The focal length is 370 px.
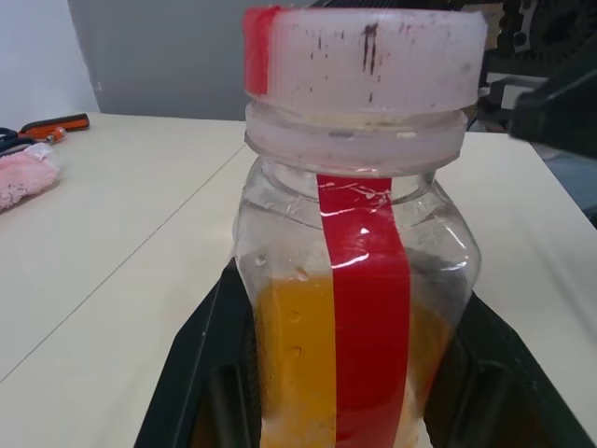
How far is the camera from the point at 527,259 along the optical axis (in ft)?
0.987

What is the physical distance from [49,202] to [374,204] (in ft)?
1.446

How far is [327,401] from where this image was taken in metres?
0.064

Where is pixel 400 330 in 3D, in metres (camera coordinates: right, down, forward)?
(0.016, 0.017, 0.059)

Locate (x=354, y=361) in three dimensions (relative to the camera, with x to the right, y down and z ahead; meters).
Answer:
(0.009, 0.022, 0.060)

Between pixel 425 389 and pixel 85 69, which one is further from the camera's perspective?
pixel 85 69

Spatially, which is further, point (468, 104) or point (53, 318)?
point (53, 318)

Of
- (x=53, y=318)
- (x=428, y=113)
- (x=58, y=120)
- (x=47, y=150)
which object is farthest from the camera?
(x=58, y=120)

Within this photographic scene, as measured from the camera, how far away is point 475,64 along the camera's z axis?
0.197 feet

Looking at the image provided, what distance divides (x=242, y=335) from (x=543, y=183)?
467 mm

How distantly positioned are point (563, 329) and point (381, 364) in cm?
24.4

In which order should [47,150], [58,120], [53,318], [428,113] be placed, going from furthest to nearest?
1. [58,120]
2. [47,150]
3. [53,318]
4. [428,113]

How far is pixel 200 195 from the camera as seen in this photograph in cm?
40.1

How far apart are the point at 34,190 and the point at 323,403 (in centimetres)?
45.0

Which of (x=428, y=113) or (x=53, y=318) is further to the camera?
(x=53, y=318)

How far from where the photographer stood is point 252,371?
65 millimetres

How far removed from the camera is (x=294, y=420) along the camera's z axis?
67 millimetres

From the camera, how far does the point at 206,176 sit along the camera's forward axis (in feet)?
1.455

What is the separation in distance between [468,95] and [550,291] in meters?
0.270

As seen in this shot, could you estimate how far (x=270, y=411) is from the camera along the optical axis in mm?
69

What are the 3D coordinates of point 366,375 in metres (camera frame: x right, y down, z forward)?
(0.011, 0.025, 0.061)

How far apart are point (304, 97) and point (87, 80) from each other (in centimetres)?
86.4

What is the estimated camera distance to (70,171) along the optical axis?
0.464 metres
